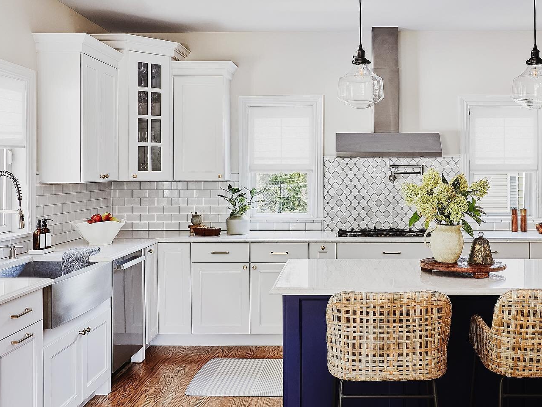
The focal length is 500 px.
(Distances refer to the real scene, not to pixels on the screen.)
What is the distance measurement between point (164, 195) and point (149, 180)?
1.65 feet

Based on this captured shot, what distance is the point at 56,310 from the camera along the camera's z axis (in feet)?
8.53

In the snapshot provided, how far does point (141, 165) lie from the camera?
4.32 meters

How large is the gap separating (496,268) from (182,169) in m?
2.78

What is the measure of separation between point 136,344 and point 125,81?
212 cm

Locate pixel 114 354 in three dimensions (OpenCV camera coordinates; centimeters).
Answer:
(-105, 101, 339)

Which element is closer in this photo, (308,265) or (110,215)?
(308,265)

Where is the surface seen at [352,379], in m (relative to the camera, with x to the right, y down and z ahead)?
(0.33, 0.71, 2.04)

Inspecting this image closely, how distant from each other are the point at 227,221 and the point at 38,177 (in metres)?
1.57

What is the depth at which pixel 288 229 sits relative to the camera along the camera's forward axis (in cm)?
480

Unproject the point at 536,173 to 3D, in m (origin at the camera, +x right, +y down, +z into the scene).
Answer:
(2.50, -0.29, 4.71)

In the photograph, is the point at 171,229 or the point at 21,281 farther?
the point at 171,229

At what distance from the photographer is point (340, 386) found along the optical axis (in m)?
2.10

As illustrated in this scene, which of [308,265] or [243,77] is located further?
[243,77]

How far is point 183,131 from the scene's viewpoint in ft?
14.6

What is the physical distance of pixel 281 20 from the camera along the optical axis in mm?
4409

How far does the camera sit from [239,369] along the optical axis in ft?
12.4

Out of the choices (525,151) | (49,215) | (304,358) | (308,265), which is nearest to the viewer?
(304,358)

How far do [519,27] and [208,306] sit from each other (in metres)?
3.72

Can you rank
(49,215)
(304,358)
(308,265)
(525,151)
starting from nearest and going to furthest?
(304,358)
(308,265)
(49,215)
(525,151)

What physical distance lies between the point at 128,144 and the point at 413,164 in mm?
2567

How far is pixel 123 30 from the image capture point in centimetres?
469

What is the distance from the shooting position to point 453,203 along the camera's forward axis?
249 centimetres
